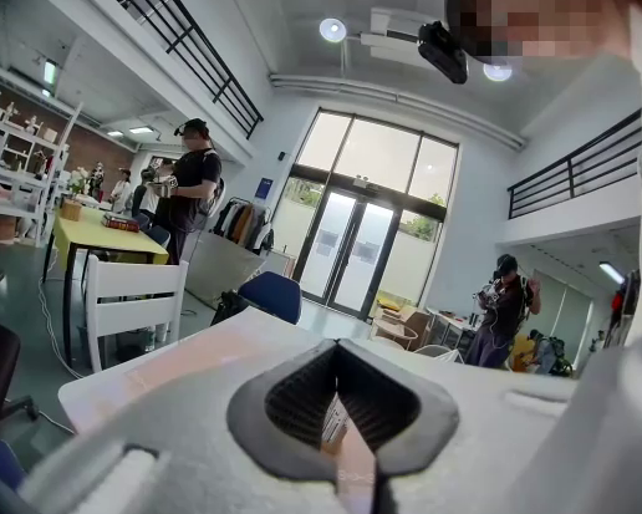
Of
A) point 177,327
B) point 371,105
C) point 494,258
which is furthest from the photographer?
point 371,105

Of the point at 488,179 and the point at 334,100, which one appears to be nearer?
the point at 488,179

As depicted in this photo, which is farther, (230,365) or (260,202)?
(260,202)

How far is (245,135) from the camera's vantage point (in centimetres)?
389.4

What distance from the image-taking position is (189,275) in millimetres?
2654

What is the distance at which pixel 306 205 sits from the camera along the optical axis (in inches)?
160.73

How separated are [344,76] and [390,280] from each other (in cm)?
479.3

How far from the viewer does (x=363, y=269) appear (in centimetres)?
378.6

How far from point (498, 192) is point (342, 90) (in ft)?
13.827

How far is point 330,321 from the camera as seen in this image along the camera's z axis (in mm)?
3243

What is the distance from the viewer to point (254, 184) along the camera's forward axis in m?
3.973

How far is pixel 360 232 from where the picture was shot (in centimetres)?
383.0

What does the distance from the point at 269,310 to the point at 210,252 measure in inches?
91.50

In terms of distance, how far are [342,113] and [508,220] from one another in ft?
14.849

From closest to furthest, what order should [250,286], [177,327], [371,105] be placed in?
[177,327]
[250,286]
[371,105]

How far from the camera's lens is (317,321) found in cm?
308.8

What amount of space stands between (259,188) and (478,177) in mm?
4805

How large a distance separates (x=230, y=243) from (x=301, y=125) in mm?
3164

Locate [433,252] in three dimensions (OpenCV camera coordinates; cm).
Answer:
(231.5, -9.0, 348.5)

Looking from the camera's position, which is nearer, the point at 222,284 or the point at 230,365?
the point at 230,365

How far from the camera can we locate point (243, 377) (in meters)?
0.392

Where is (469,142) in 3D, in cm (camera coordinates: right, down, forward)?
(333.5, -260.2, 309.0)

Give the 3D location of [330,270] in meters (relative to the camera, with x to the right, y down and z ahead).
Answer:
(0.192, 0.288, 3.932)
